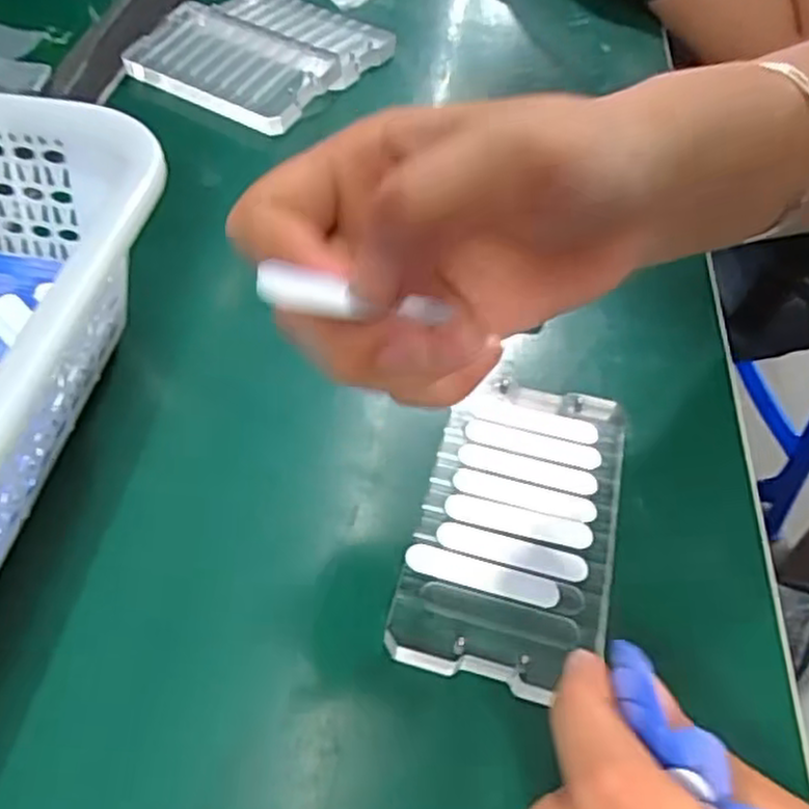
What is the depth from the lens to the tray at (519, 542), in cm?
27.2
